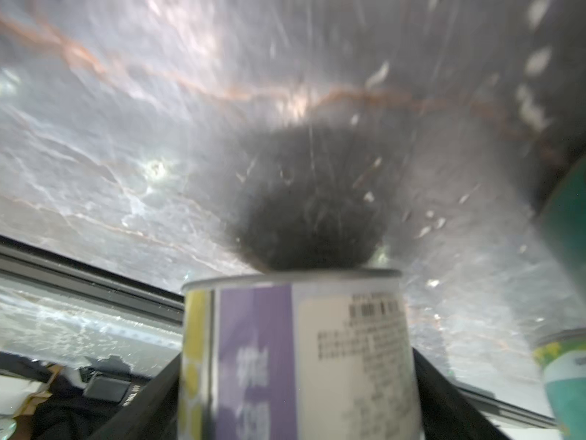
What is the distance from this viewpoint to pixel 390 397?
0.061 meters

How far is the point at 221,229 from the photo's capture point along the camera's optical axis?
0.103 m

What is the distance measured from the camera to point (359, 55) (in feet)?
0.166

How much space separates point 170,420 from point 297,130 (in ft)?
0.292

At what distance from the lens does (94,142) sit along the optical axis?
76 millimetres

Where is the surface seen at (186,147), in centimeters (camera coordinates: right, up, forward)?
(-3.1, 2.0, 7.3)

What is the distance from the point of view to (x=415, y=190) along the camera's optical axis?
0.247 ft

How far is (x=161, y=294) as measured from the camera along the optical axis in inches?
6.49

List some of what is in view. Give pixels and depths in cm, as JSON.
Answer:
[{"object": "seed jar", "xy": [297, 342], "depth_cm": 5.7}]

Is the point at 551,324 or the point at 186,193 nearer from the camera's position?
the point at 186,193

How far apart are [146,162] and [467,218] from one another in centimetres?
10.7

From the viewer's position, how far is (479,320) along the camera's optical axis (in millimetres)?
141

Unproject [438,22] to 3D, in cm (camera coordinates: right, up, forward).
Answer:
(2.7, 3.4, 4.5)

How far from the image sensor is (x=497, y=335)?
155 mm

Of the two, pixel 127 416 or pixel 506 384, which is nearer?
pixel 127 416

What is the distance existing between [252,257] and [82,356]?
0.413 metres

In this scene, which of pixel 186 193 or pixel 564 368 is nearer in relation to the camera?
pixel 186 193

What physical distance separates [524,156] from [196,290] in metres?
0.094
